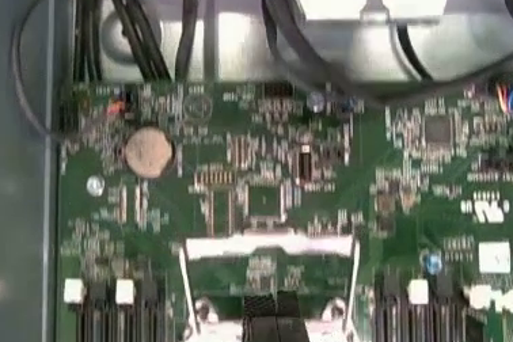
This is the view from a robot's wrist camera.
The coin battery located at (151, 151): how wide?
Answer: roughly 0.021 meters
